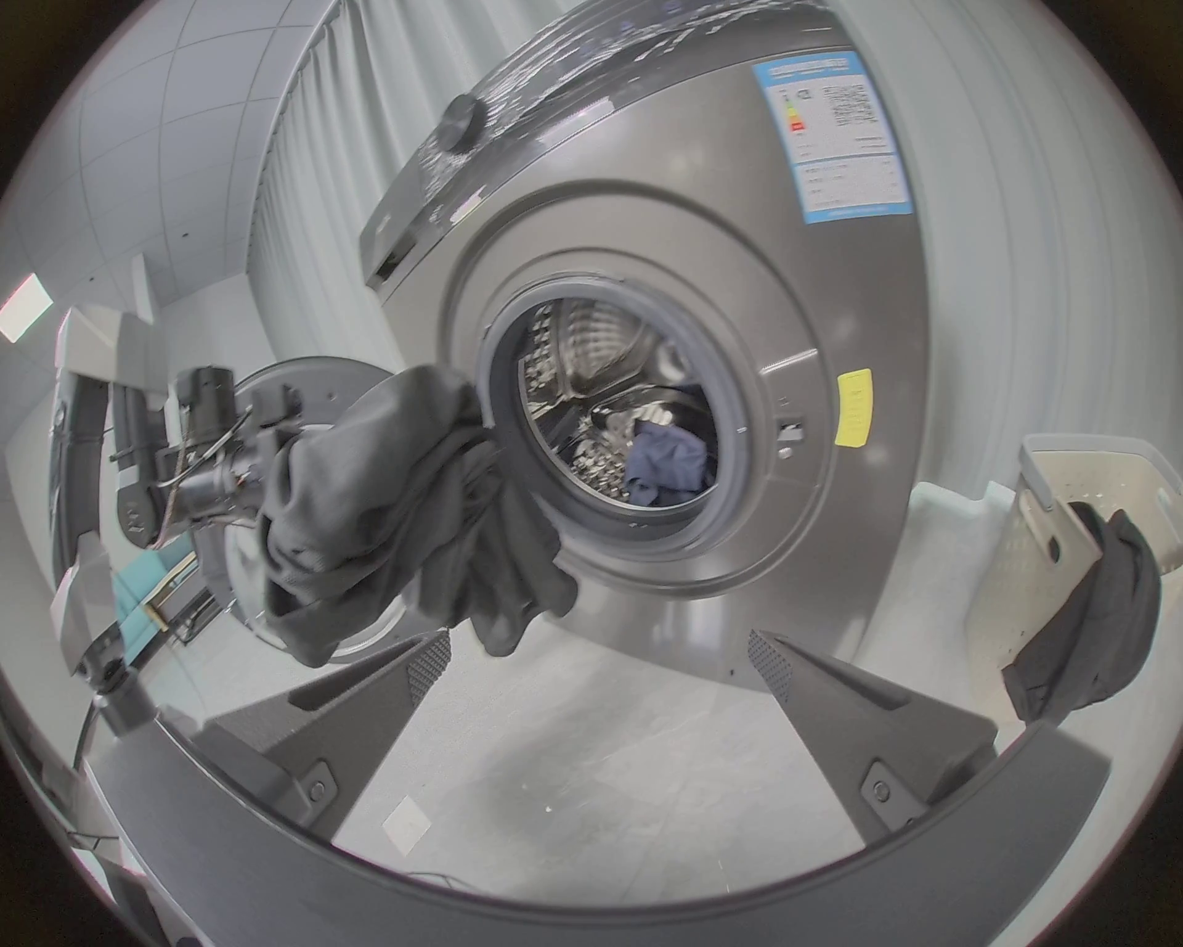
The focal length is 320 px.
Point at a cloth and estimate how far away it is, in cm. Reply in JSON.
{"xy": [667, 459], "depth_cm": 45.8}
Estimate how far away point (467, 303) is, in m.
0.317
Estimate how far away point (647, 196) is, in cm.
17.6
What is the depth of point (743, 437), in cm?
23.8
